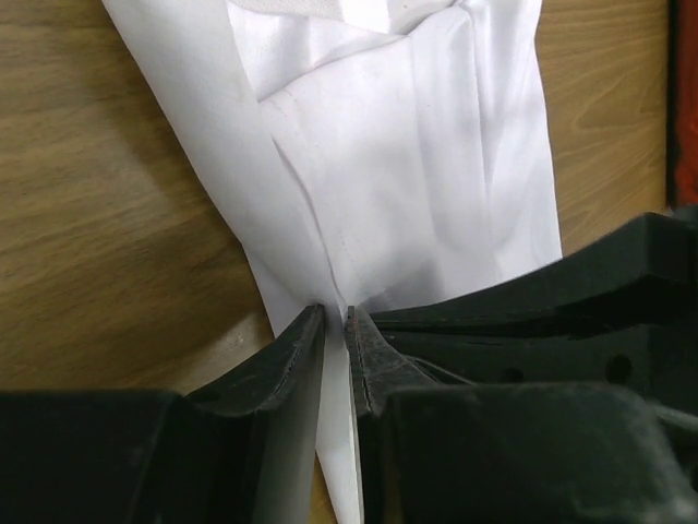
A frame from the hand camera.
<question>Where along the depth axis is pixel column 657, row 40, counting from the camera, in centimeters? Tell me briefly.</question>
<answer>From where the picture was taken, pixel column 657, row 40 is about 39.9 cm away.</answer>
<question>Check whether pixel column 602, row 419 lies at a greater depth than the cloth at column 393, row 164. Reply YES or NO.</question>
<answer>NO</answer>
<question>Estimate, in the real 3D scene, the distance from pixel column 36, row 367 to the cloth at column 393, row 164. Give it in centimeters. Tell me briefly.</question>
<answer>Between pixel column 36, row 367 and the cloth at column 393, row 164, the distance is 14.8 cm.</answer>
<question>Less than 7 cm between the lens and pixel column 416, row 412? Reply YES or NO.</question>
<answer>YES</answer>
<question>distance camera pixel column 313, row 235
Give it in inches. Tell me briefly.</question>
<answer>The z-distance from the camera to pixel column 313, row 235 is 6.4 in.</answer>
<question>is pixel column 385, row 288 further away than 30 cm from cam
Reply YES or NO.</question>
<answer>NO</answer>
